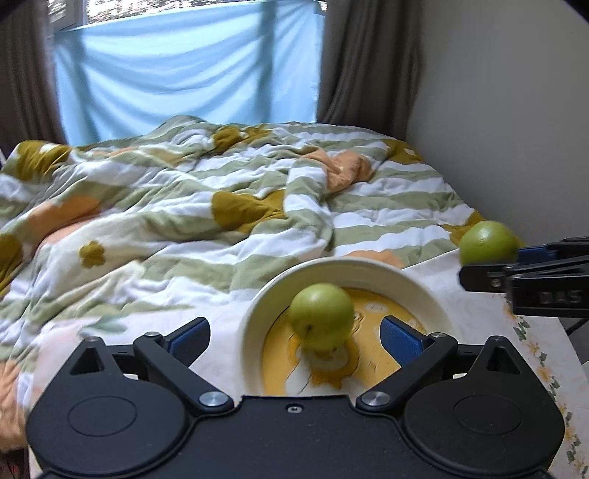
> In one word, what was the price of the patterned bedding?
Unknown
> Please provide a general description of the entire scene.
The photograph shows a room with a bed covered in patterned bedding, beneath a window with a light blue covering and dark curtains. In the foreground, a round green object rests in a pale, round dish with a yellow pattern, and another is beside a black device at the right. A dark gripper extends across the bottom of the view.
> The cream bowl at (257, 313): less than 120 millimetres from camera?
no
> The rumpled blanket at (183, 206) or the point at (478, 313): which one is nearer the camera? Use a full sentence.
Depth-wise, of the rumpled blanket at (183, 206) and the point at (478, 313), the nearer is the point at (478, 313).
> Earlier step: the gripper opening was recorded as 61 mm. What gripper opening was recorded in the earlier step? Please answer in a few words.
It was 61 mm.
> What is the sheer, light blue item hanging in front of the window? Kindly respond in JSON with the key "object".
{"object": "curtain"}
